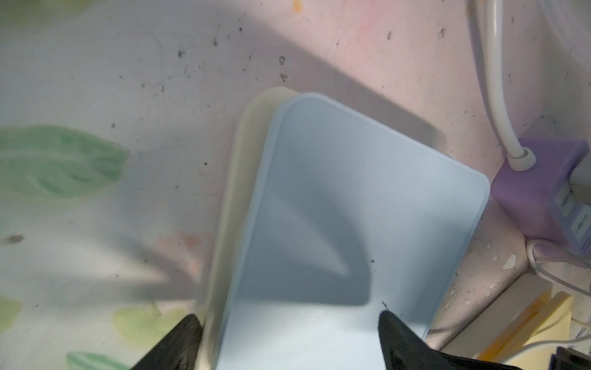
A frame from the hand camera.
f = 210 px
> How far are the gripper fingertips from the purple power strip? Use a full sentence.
Distance from the claw tips to the purple power strip is estimated at 19 centimetres.
